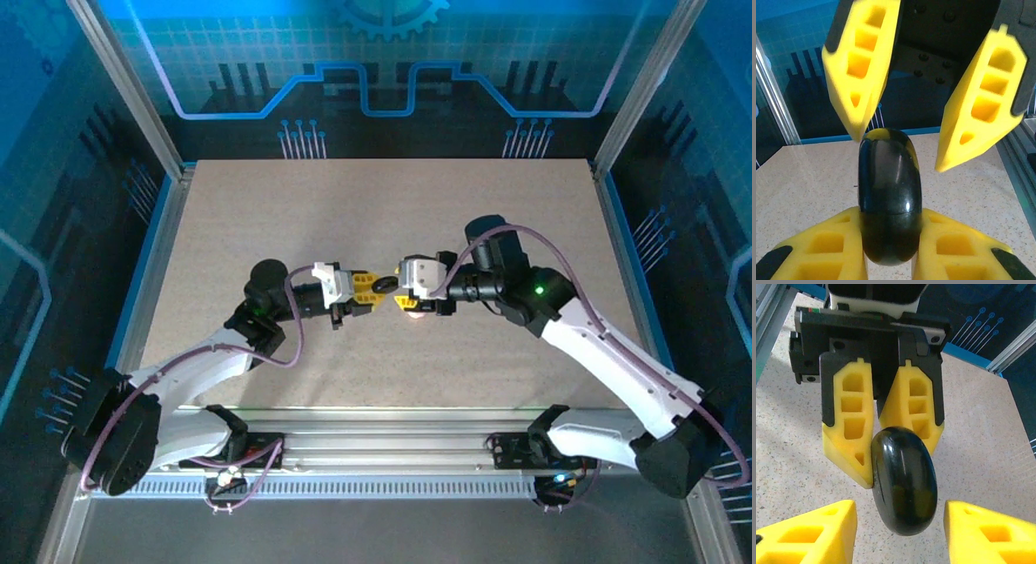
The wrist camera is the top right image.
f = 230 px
Q: So how far is the speckled bench at 789,193 from the charging case at 889,186?
A: Around 0.568m
Q: What width must the gripper clear to close on the charging case at 889,186?
A: Around 0.018m
Q: So how far away from us is the speckled bench at 789,193 in this picture?
A: Around 0.562m
Q: Depth of the charging case at 889,186 from the viewer?
A: Around 0.064m
